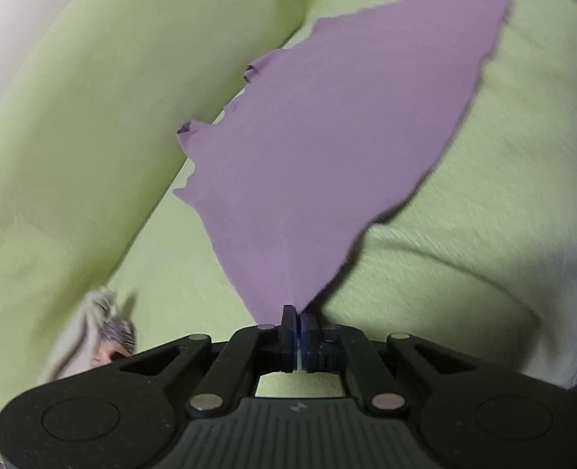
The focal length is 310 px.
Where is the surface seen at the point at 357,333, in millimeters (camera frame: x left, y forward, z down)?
(-24, 101, 34)

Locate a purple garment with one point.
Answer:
(324,150)

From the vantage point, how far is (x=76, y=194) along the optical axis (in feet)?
1.55

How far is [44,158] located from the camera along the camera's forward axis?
16.42 inches

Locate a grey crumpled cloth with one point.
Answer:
(96, 326)

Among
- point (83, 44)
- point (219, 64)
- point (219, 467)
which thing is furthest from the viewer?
point (219, 64)

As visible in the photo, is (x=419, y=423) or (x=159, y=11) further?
(x=159, y=11)

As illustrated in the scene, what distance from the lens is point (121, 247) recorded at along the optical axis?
0.56 m

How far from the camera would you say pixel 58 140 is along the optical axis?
0.42m

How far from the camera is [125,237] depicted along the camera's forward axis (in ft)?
1.83

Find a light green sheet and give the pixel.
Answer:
(491, 204)

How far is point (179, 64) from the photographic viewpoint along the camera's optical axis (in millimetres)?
475

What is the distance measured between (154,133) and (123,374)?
20.89 inches

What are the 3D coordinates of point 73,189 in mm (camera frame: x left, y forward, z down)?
(398, 467, -83)

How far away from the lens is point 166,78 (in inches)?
18.65

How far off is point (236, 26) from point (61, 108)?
0.36m

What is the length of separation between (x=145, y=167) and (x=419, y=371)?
1.852 ft

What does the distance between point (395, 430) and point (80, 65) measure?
0.61 meters

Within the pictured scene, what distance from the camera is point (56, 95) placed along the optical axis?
0.39m

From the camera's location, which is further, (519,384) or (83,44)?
(83,44)
